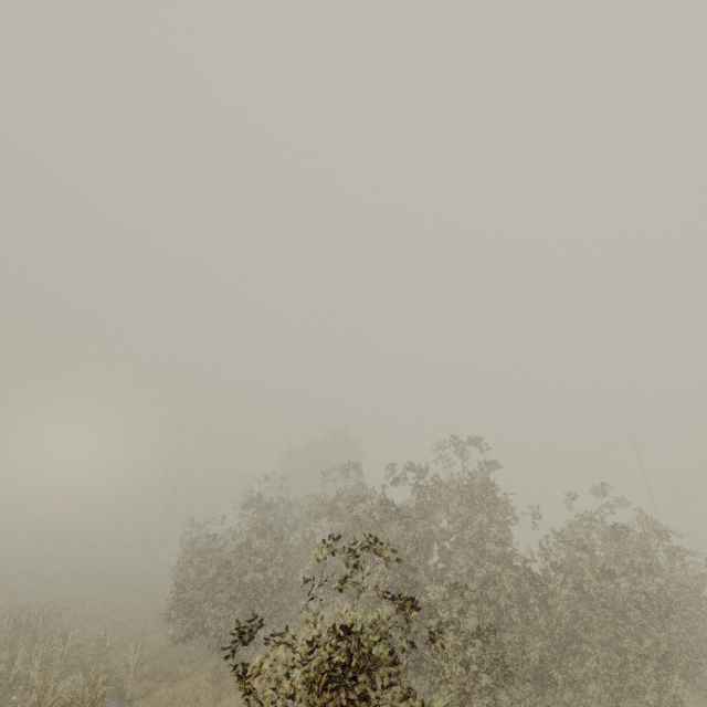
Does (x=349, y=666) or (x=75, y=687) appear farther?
(x=75, y=687)

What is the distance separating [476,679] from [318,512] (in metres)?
9.98

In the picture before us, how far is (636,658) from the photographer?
8.44m

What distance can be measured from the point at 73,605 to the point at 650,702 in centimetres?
2716

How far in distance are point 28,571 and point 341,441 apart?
114 feet

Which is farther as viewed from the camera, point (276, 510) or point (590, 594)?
point (276, 510)

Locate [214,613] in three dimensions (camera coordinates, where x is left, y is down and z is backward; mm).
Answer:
(5203, 9763, -13266)

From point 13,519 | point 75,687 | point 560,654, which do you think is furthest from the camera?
point 13,519

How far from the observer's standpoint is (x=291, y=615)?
15.2 metres

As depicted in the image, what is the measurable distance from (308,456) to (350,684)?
110 ft

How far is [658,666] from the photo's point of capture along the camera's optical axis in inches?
361

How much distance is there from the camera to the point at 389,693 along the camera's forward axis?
3.58 meters

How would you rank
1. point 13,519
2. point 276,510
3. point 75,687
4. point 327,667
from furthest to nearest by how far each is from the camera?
1. point 13,519
2. point 276,510
3. point 75,687
4. point 327,667

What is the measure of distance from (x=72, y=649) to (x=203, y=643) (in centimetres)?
458

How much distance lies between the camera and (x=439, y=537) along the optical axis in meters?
11.0

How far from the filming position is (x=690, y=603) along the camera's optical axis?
36.3ft

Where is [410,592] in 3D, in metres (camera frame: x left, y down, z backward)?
(-1.60, 6.71, -9.91)

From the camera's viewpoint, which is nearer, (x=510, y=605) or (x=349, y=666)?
(x=349, y=666)

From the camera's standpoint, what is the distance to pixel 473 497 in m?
11.2
